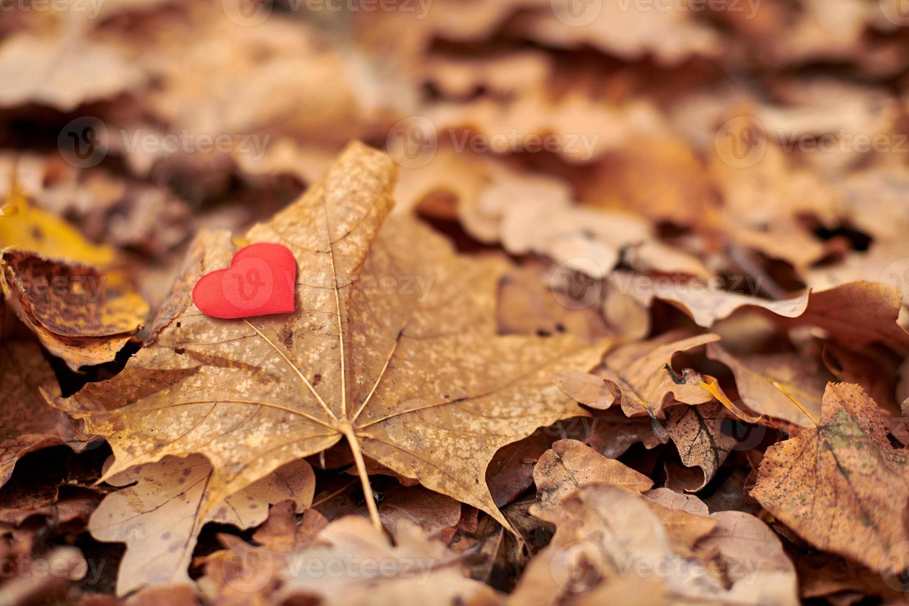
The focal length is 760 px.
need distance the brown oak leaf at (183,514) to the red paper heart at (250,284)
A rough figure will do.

approx. 0.06 meters

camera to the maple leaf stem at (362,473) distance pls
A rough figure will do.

approx. 0.19 meters

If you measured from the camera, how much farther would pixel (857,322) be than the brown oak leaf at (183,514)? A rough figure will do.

approx. 0.04 meters

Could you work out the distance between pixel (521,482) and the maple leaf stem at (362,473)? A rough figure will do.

approx. 0.05 meters

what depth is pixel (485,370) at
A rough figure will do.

approx. 0.24 meters

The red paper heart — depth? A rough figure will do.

approx. 0.22 meters

